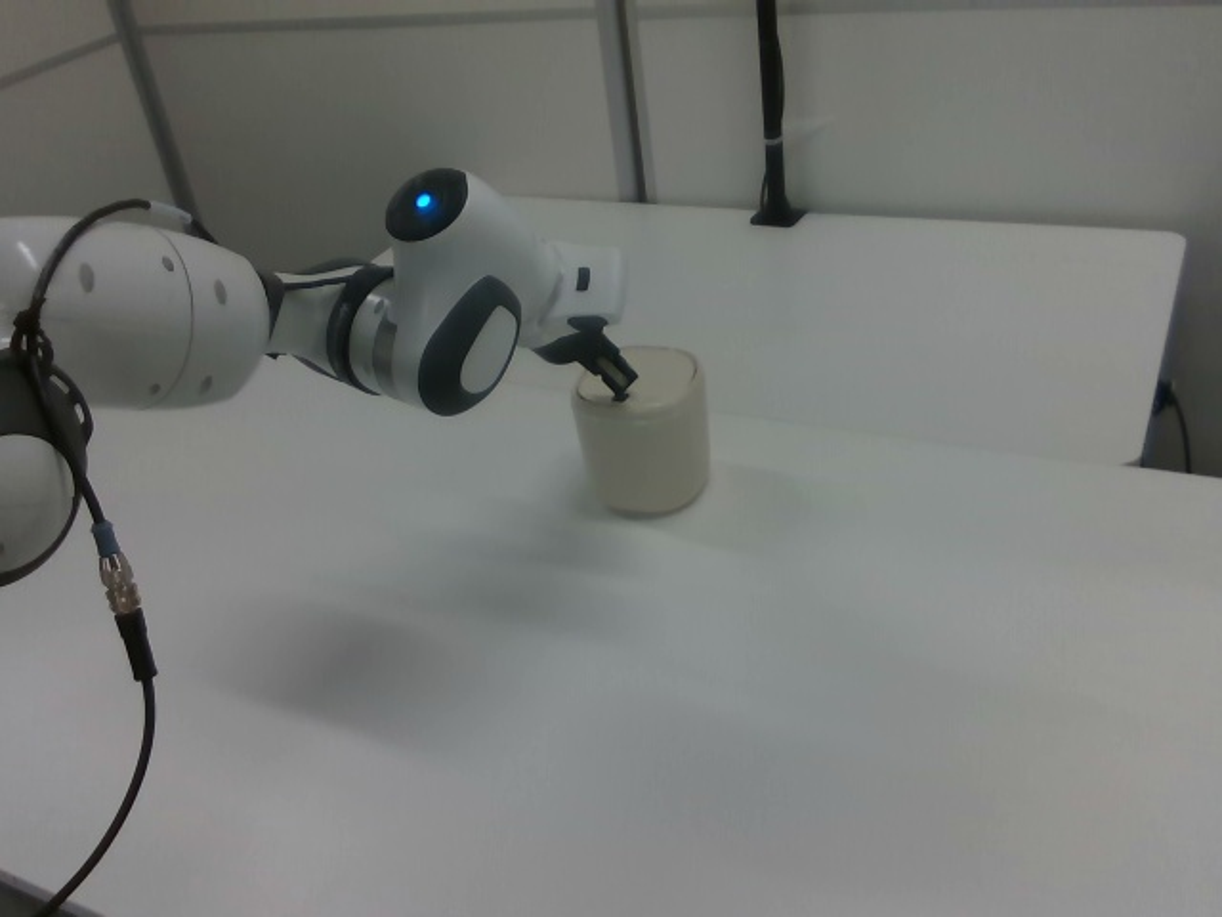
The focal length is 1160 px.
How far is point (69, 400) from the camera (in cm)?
59.3
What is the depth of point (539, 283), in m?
0.928
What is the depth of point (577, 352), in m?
1.020
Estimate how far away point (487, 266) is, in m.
0.872
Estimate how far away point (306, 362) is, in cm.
92.8
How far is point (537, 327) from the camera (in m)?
0.957
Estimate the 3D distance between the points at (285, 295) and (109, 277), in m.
0.245
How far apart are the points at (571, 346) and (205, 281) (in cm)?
39.6
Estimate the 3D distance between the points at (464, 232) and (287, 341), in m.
0.164
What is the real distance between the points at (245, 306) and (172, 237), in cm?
5.5
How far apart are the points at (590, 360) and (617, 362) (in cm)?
7.6
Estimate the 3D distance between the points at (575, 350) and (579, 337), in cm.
1.5
